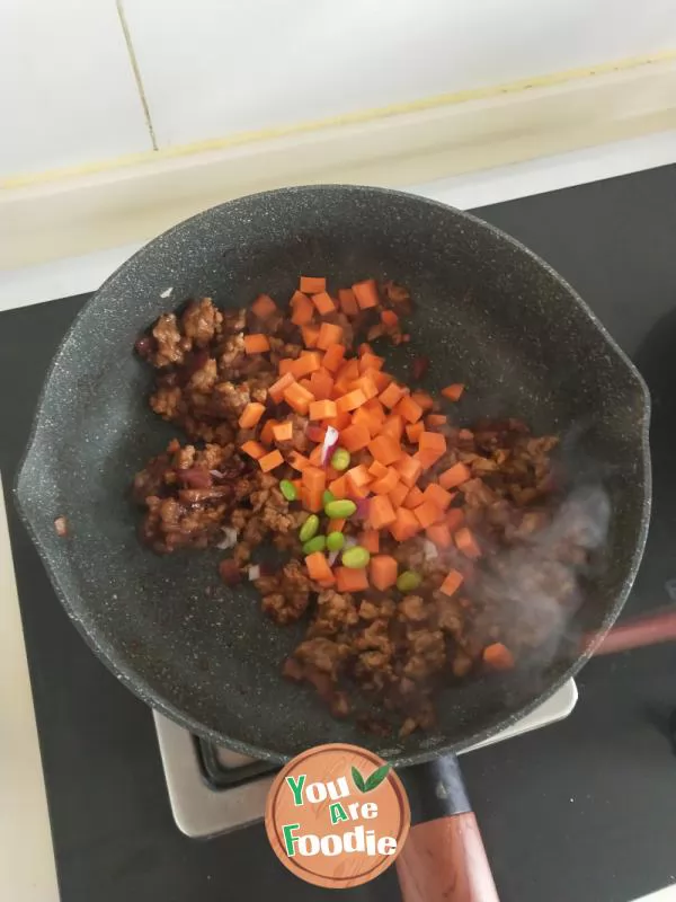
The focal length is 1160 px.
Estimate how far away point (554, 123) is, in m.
0.69
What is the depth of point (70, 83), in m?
0.56
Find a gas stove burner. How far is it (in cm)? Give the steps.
Position in the image: (248, 781)
Endpoints: (167, 788), (572, 707)
Span in pixels = sqrt((572 - 167)^2 + (788 - 707)^2) = 413 px
Real span ≈ 19.6 cm
Distance from the camera = focal length * real span / span in pixels = 1160 * 19.6 / 413 = 55.1 cm
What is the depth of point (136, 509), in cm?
60.1
